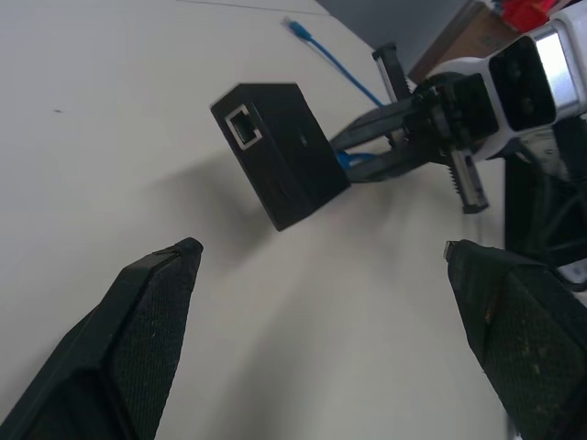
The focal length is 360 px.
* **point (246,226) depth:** 0.19 metres
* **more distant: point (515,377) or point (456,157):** point (456,157)
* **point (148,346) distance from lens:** 0.07 metres
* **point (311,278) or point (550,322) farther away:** point (311,278)
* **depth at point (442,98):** 0.20 metres
